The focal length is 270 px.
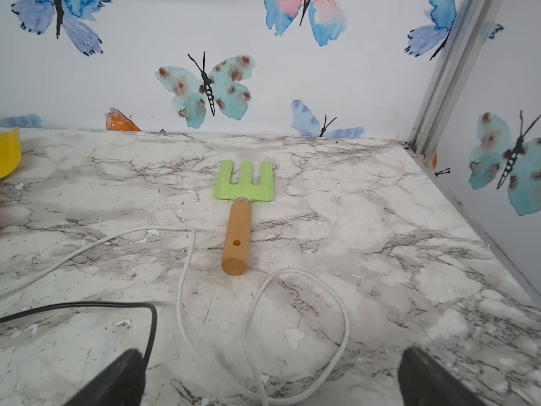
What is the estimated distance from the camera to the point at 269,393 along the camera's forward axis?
166 mm

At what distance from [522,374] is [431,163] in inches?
14.44

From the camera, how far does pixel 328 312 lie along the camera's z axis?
0.697 ft

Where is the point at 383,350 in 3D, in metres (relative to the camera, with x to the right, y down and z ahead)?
(0.082, 0.101, 0.193)

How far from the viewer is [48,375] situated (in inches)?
6.46

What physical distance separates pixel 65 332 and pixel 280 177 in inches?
10.32

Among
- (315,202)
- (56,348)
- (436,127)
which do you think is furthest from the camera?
(436,127)

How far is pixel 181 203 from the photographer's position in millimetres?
302

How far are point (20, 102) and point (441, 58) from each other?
68.2 cm

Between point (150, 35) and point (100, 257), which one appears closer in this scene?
point (100, 257)

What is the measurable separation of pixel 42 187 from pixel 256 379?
1.035 feet

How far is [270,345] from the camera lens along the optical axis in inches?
7.45

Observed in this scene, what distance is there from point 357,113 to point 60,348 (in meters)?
0.48

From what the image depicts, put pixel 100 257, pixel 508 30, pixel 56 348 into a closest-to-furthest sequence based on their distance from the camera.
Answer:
pixel 56 348 → pixel 100 257 → pixel 508 30

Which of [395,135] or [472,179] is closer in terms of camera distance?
[472,179]

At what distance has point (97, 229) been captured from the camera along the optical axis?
0.862ft

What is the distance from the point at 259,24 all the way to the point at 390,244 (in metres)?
0.34

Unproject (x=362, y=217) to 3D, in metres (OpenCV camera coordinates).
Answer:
(0.105, 0.016, 0.305)

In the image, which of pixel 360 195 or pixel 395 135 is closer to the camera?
pixel 360 195

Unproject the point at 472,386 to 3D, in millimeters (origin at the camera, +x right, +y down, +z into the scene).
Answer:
(137, 117, 179)

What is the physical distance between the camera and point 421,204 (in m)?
0.33

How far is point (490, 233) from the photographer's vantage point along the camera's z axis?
1.210ft

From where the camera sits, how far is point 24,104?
17.08 inches
